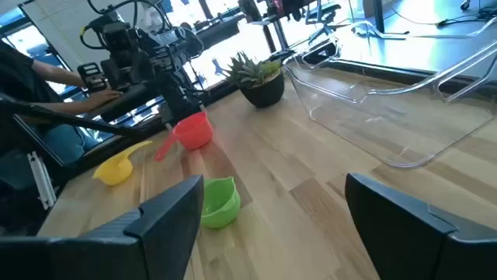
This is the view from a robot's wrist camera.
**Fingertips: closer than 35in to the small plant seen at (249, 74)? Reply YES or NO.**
YES

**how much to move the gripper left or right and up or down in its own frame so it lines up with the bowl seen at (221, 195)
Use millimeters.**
left by 54mm, down by 140mm

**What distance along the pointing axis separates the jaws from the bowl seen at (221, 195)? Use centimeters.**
approximately 20.8cm

